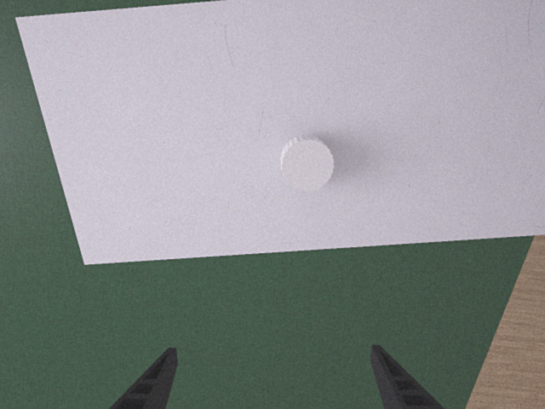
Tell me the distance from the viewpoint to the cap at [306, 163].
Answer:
Depth: 32.1 cm.
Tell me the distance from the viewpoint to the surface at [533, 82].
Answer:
Depth: 32.6 cm.
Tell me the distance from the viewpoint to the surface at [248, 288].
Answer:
Depth: 40.0 cm.
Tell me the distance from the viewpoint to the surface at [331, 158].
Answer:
Depth: 31.9 cm.
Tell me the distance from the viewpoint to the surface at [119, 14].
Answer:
Depth: 30.8 cm.
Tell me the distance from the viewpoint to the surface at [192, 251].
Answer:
Depth: 38.4 cm.
